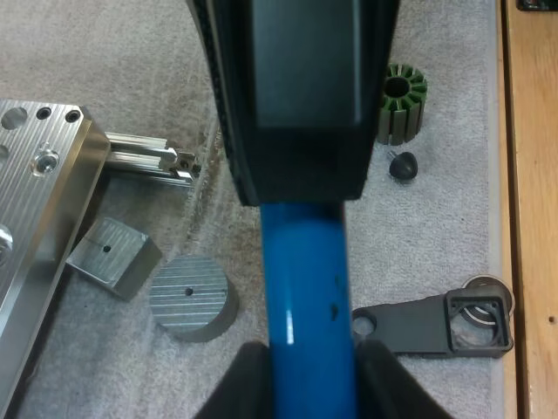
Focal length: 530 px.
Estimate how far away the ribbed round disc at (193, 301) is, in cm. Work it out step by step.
True size ≈ 5.4 cm
Edge pixels: (168, 264), (217, 336)
Size in the image = √((217 - 168)² + (336 - 264)²) = 87 px
Depth = focal length · true size / size in the image = 530 · 5.4 / 87 = 32.9 cm
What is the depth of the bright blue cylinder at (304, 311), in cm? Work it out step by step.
True size ≈ 1.7 cm
Edge pixels: (268, 314), (349, 308)
Size in the image = √((349 - 268)² + (314 - 308)²) = 81 px
Depth = focal length · true size / size in the image = 530 · 1.7 / 81 = 11.1 cm
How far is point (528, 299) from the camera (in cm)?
32.3
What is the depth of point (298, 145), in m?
0.090
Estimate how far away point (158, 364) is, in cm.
33.3
